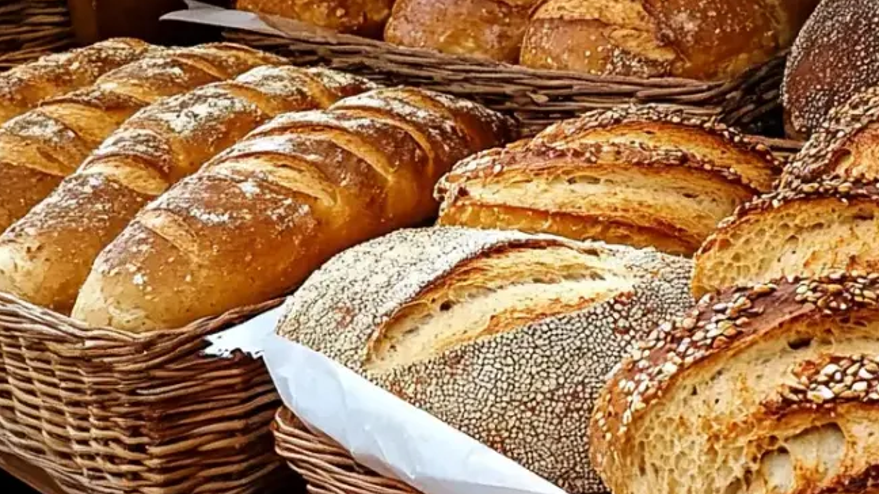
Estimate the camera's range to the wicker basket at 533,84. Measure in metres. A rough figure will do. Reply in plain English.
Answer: Measured from the camera, the wicker basket at 533,84 is 1.4 meters away.
